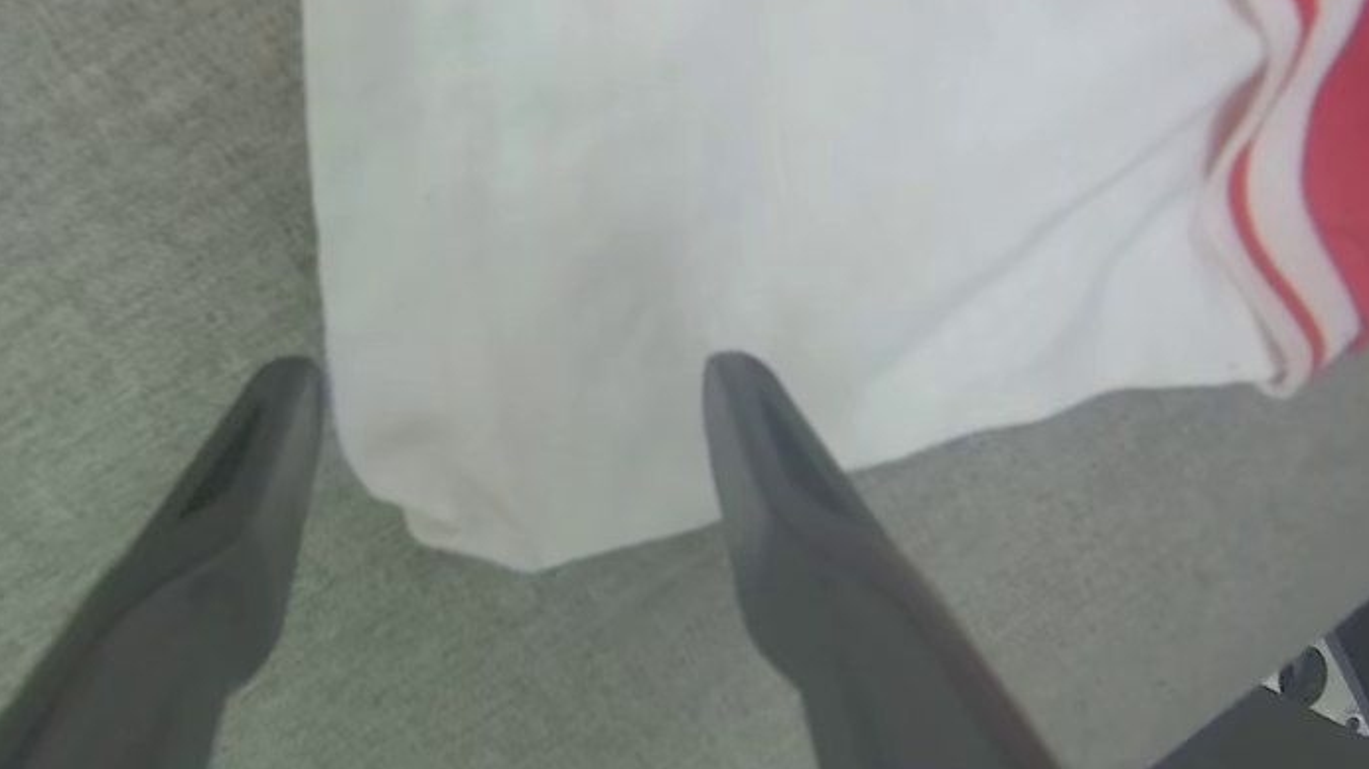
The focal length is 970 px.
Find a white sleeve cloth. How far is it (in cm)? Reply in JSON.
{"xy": [780, 52], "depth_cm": 11.9}
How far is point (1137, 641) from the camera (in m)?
0.154
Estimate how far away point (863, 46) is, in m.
0.121
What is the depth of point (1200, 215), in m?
0.134
